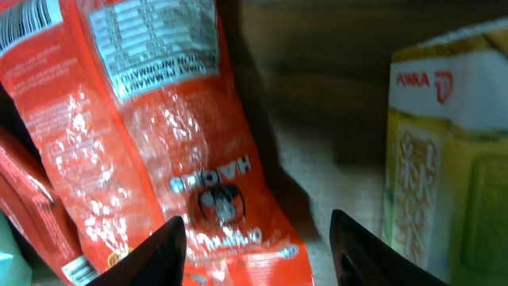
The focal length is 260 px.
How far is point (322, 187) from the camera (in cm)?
12.2
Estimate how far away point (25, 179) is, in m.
0.14
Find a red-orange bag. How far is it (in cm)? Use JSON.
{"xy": [117, 74], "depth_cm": 9.3}
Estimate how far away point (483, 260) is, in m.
0.06
